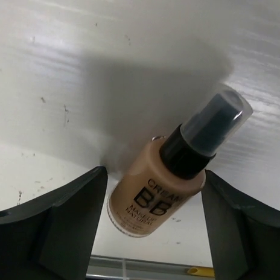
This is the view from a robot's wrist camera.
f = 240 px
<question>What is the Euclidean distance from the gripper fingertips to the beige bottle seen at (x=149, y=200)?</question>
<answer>Straight-line range from the fingertips to the beige bottle seen at (x=149, y=200): 0.036 m.</answer>
